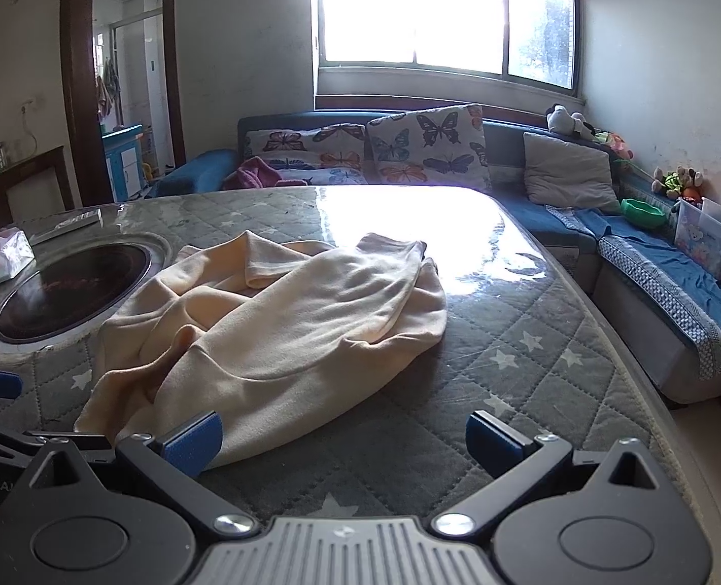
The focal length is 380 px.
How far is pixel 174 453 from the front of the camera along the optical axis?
0.295 feet

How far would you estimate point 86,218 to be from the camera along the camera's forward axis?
568 millimetres

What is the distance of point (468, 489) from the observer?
19.7 cm

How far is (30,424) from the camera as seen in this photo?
0.665ft

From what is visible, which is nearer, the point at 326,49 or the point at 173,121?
the point at 173,121

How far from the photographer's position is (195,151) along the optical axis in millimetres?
1962

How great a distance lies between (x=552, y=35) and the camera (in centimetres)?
225.4

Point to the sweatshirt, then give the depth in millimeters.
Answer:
(282,327), 298 millimeters

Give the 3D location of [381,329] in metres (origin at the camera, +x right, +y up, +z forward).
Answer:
(0.017, -0.029, 0.301)

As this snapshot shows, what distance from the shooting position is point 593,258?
4.864 feet

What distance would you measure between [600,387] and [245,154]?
1.913 metres

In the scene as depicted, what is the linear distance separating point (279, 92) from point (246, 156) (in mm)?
447

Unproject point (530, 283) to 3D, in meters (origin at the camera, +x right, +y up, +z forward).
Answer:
(0.189, 0.012, 0.392)

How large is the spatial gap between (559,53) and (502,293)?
3169mm

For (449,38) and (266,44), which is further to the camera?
(449,38)

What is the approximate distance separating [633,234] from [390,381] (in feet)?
6.019

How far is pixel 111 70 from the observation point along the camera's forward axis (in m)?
2.727

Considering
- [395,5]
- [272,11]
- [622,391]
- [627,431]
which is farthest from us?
[395,5]
